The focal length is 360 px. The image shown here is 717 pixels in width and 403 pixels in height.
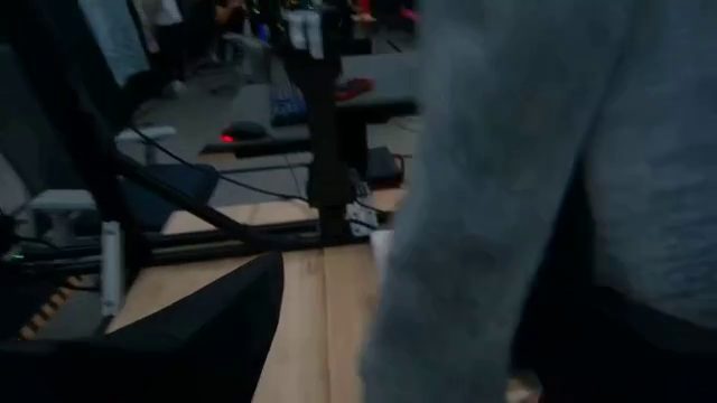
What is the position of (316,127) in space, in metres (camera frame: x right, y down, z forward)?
(-0.059, -0.110, 0.516)

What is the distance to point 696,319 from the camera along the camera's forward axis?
67 mm

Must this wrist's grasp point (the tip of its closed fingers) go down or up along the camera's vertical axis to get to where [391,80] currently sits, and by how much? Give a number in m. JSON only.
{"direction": "up", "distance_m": 0.391}

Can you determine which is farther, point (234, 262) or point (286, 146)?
point (286, 146)

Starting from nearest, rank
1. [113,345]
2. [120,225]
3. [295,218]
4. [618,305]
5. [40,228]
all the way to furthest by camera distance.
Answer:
[113,345], [618,305], [120,225], [295,218], [40,228]

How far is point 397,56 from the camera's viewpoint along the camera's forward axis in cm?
130.7

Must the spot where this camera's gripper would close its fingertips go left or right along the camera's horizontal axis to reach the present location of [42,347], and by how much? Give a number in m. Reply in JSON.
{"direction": "left", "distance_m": 0.041}

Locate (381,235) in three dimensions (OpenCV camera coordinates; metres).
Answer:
(0.042, 0.056, 0.643)

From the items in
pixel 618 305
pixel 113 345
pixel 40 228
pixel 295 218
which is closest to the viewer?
pixel 113 345

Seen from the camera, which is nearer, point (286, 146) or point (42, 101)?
point (42, 101)

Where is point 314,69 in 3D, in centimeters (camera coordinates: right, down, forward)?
(-5.3, -16.2, 43.4)

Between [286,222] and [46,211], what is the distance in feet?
3.349

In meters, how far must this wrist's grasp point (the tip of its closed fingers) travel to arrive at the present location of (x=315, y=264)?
0.550

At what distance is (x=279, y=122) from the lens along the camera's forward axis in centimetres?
103.2

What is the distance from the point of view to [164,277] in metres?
0.640

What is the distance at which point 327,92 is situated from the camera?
0.465 meters

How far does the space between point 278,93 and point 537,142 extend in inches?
48.34

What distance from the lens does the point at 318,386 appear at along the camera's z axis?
453mm

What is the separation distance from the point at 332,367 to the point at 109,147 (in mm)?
468

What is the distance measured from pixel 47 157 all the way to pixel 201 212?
1.041 meters

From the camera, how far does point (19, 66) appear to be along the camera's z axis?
1.504ft

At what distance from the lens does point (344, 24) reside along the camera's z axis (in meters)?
0.415

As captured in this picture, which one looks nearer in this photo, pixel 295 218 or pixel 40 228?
pixel 295 218

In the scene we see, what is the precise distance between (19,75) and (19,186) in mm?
1069

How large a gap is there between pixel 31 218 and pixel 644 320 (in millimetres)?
1655

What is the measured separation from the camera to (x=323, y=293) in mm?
585

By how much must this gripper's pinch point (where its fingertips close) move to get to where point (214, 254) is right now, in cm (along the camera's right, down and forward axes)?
(-27.8, 7.6, 56.2)
